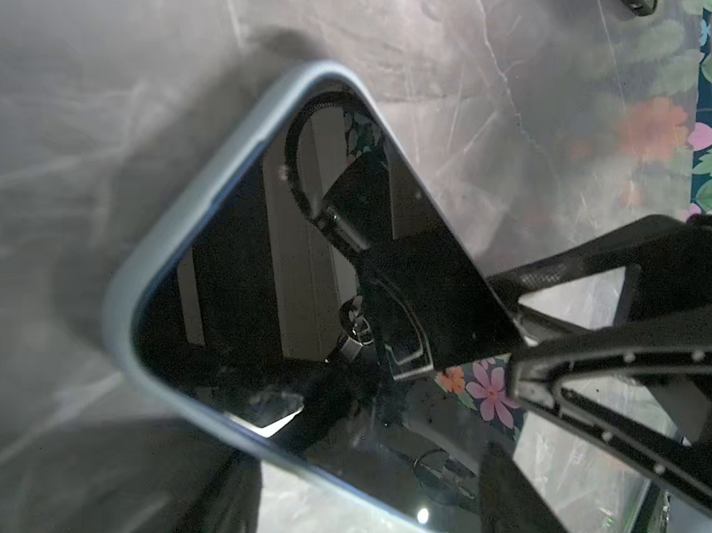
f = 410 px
The sideways correction needed to align the end effector with the light-blue phone case @ x=144, y=269 is 1.6 inches to the left.
For pointing at the light-blue phone case @ x=144, y=269, the required shift in the wrist image is up.
